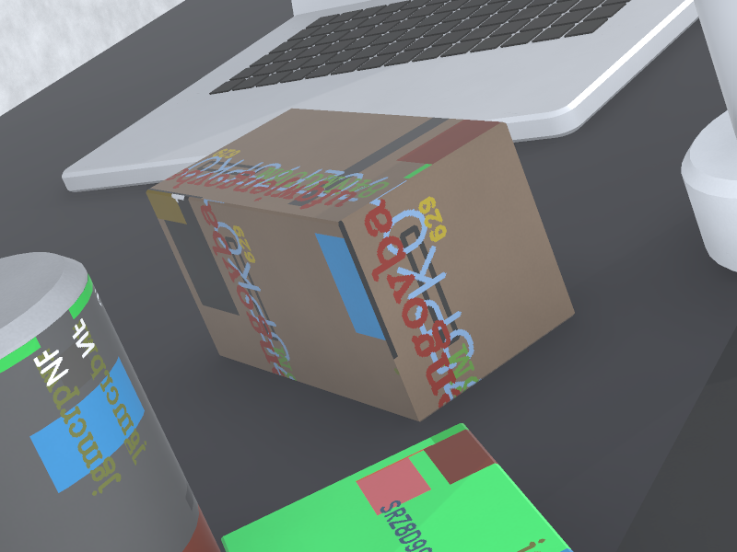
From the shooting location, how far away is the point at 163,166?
2.848 feet

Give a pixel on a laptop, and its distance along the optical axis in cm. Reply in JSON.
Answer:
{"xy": [403, 73], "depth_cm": 85.0}

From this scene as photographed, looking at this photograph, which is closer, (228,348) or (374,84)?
(228,348)

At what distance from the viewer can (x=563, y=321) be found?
54.5 centimetres

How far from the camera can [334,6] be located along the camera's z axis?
1.052 metres

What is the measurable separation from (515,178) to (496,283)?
0.111 ft

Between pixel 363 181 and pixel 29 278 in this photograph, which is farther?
pixel 363 181

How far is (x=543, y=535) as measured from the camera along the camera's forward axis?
380 millimetres

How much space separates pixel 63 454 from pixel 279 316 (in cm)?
17.4

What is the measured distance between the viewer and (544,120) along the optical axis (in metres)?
0.709

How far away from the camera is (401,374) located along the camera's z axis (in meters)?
0.512

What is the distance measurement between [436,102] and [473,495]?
39.8 centimetres

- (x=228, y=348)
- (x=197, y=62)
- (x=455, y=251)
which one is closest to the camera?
(x=455, y=251)

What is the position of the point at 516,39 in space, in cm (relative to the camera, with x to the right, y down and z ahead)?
(7.3, -11.7, 82.6)

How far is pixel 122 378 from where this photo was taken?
0.417 meters

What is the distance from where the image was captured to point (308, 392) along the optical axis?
570 millimetres

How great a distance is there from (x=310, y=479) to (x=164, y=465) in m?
0.093

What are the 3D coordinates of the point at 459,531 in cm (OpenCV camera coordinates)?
(2.1, 6.0, 39.5)
